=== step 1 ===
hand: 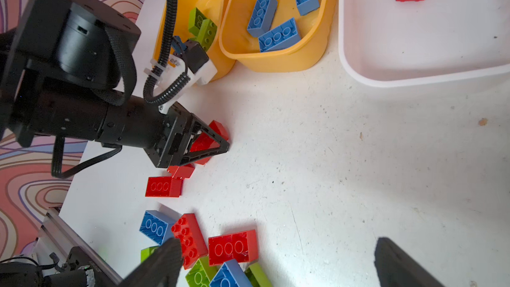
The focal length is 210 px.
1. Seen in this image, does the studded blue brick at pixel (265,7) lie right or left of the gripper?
left
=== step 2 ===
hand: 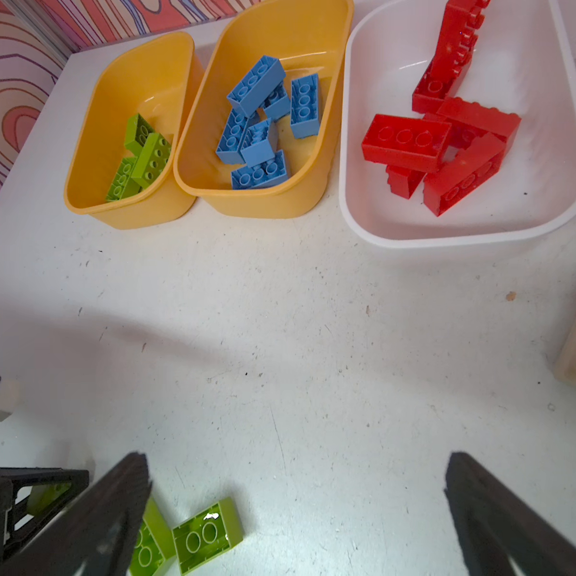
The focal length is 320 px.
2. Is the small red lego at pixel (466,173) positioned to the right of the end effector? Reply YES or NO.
YES
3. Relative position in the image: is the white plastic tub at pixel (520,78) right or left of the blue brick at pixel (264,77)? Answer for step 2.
right
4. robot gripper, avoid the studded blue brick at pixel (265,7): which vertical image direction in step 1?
down
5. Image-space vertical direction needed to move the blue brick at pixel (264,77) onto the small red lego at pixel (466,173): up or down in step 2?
down
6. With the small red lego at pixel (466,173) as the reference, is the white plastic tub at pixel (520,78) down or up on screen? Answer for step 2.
up
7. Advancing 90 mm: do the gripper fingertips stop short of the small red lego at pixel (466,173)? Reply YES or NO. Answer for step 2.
YES
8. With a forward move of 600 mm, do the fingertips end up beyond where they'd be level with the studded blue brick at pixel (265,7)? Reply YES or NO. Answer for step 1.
YES
